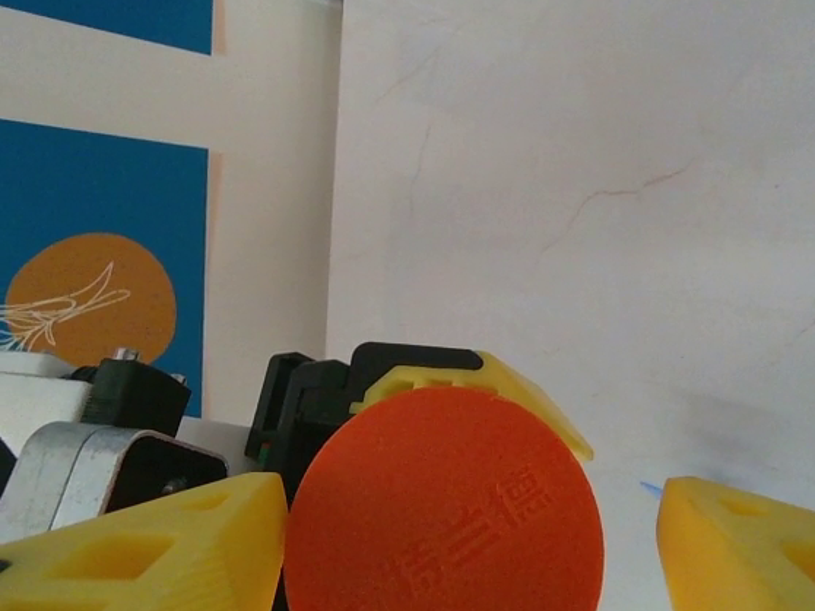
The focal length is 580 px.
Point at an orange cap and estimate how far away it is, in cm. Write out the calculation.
Position in the image: (446, 522)
Edge pixels: (289, 517), (598, 517)
Apparent size = 598 - 289 = 309 px
Real size ~ 4.7 cm
Distance = focal length * real size / apparent size = 580 * 4.7 / 309 = 8.8 cm
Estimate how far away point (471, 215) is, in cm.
48.1
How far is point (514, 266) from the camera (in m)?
0.437
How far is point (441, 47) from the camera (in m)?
0.517
